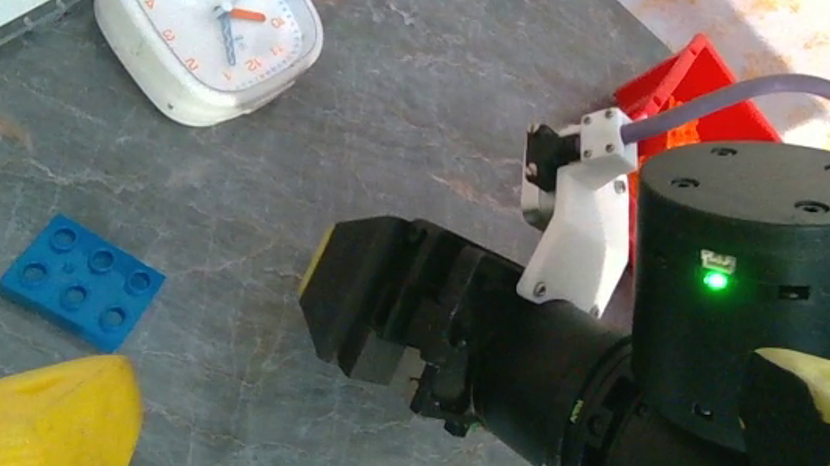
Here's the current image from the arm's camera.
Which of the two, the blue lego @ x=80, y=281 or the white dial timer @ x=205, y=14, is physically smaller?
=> the blue lego
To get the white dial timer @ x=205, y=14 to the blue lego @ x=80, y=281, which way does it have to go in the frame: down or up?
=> down
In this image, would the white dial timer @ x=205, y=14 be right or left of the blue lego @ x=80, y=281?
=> right
